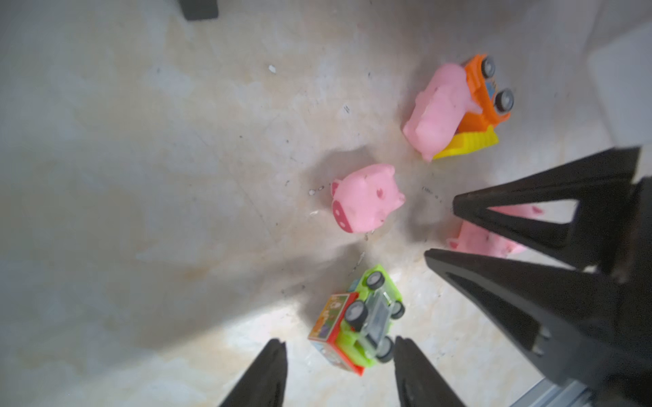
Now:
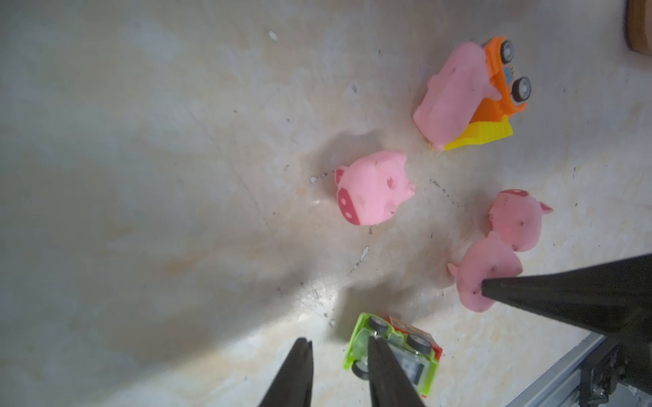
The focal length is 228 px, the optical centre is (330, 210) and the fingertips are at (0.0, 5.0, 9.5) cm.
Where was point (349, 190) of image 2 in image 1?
[341, 202]
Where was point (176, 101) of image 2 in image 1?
[190, 131]
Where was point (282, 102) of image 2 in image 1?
[281, 125]
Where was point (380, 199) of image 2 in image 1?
[370, 208]
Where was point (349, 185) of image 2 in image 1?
[342, 197]
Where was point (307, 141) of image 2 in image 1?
[305, 159]
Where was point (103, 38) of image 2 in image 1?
[130, 83]
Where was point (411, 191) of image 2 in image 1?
[400, 200]
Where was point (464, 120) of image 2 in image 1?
[448, 133]
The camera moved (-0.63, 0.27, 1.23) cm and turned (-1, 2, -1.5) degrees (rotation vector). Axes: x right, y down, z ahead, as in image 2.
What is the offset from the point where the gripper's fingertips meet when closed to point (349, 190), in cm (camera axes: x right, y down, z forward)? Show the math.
Same point in image 1: (341, 202)
Lens distortion: small
Without the rotation = (341, 202) rotated by (1, -2, 1.5) degrees = (333, 198)
Shift in x = 333 − 349 = -16 px
Pixels from centre = 333 − 330 = 3 px
Depth = (focal length × move right − pixels from centre × move ahead) ÷ shift = (228 × (-0.63) − 3 × 1.23) ÷ (-16) = (-143.64 − 3.69) ÷ (-16) = -147.33 ÷ (-16) = 9.2 cm
Right of the camera = (x − centre x) × depth ÷ focal length = (349 − 330) × 9.2 ÷ 228 = 0.8 cm
Down from the camera = (y − centre y) × depth ÷ focal length = (190 − 210) × 9.2 ÷ 228 = -0.8 cm
From the fingertips = (right, down, depth) − fingertips = (0.8, -0.8, 9.2) − (0.0, 5.0, 9.5) = (0.8, -5.8, -0.3) cm
Between the fingers? no
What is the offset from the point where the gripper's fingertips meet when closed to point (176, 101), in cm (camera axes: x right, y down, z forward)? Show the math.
Same point in image 1: (190, 131)
Lens distortion: small
Without the rotation = (190, 131) rotated by (1, -2, 1.5) degrees = (180, 121)
Shift in y = 121 − 101 = 20 px
Pixels from centre = 121 − 210 = -89 px
Depth = (focal length × move down − pixels from centre × move ahead) ÷ shift = (228 × 0.27 − (-89) × 1.23) ÷ 20 = (61.56 − (-109.47)) ÷ 20 = 171.03 ÷ 20 = 8.6 cm
Right of the camera ≈ -5.8 cm
Down from the camera ≈ -3.8 cm
From the fingertips = (right, down, depth) − fingertips = (-5.8, -3.8, 8.6) − (0.0, 5.0, 9.5) = (-5.8, -8.8, -0.9) cm
Between the fingers? no
